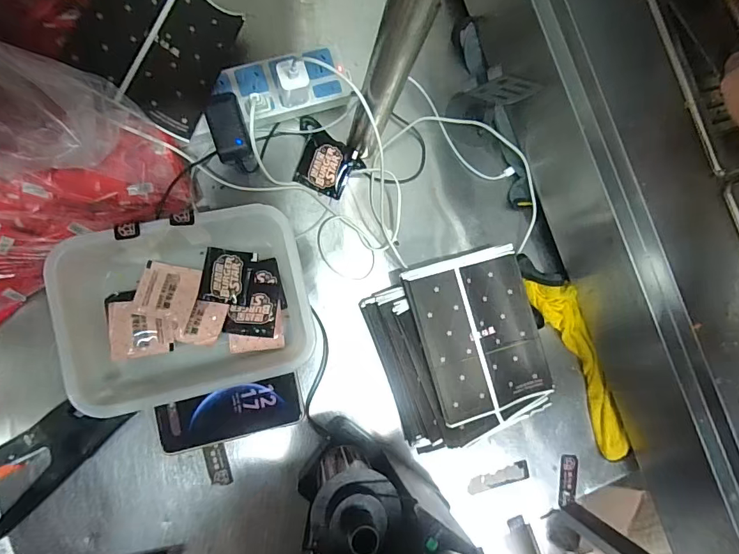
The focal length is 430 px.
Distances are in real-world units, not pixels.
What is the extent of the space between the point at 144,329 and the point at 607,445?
59.0 cm

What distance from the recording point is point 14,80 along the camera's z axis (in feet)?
1.20

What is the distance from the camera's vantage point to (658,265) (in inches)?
17.27

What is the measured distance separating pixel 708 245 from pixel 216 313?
53.1 centimetres

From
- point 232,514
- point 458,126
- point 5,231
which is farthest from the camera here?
point 458,126

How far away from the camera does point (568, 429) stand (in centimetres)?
56.4

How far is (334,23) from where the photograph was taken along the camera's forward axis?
1.834 ft

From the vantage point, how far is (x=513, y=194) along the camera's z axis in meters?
0.57

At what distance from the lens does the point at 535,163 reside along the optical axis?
0.55 meters

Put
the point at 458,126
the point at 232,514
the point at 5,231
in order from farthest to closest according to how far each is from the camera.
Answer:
the point at 458,126 → the point at 232,514 → the point at 5,231

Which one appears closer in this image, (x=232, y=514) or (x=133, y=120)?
(x=133, y=120)

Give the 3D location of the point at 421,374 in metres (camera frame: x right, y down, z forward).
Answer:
(0.061, 0.116, 0.509)

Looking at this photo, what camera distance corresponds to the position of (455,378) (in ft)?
1.65

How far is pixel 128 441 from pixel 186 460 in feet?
0.22

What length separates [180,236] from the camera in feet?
1.59

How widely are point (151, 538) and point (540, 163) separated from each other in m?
0.64

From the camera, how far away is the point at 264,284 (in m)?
0.51

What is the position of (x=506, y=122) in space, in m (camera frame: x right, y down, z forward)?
(0.178, -0.201, 0.559)

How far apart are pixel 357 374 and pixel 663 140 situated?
525 mm

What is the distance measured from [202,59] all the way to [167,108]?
7.8 centimetres

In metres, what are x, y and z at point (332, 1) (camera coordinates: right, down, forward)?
(-0.048, -0.360, 0.561)

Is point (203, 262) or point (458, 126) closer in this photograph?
point (203, 262)
